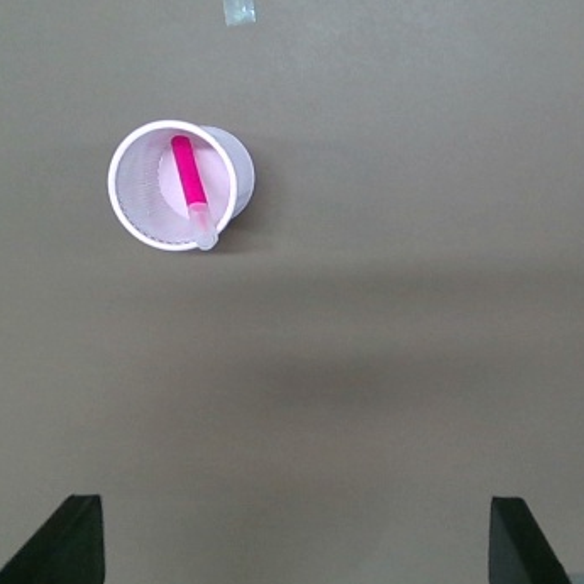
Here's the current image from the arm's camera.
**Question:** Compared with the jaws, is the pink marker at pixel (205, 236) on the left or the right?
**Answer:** left

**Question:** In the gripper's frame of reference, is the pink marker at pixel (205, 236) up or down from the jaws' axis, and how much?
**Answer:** 0.057 m up

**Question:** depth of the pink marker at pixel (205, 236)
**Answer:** 0.445 m

